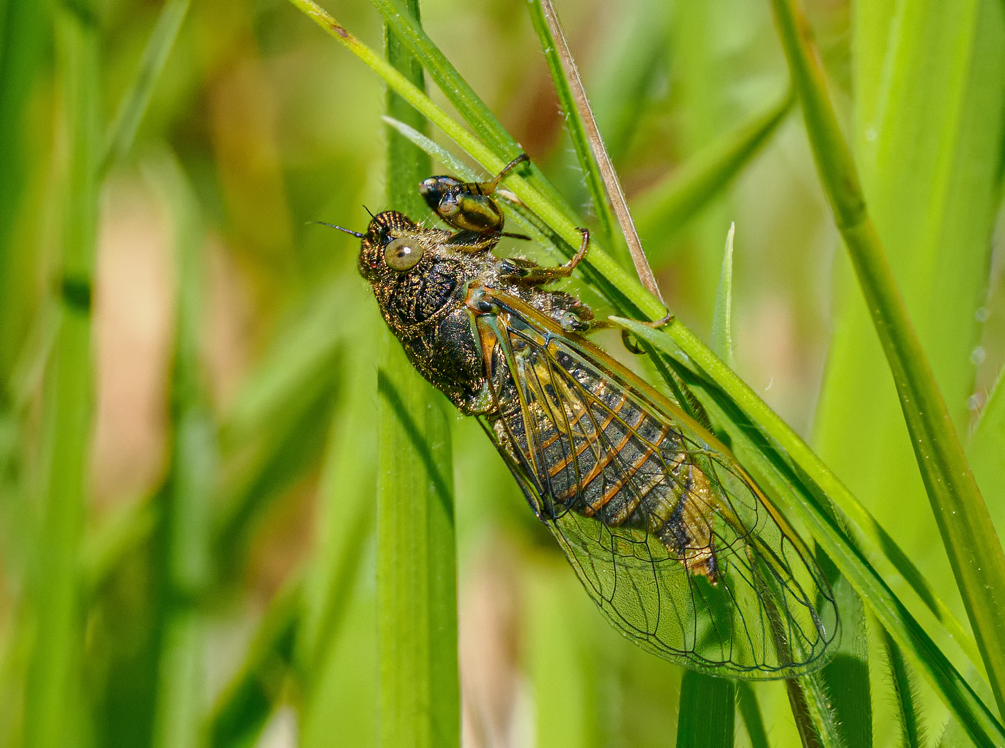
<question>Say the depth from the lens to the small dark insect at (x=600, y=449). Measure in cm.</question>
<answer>4.0 centimeters.</answer>
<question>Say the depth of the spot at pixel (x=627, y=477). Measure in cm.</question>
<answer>4.0 centimeters.</answer>
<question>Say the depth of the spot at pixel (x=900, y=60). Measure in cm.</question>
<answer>3.7 centimeters.</answer>
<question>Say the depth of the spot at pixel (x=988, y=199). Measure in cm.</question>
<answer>3.6 centimeters.</answer>
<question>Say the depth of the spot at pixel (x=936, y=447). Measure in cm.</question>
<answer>2.7 centimeters.</answer>
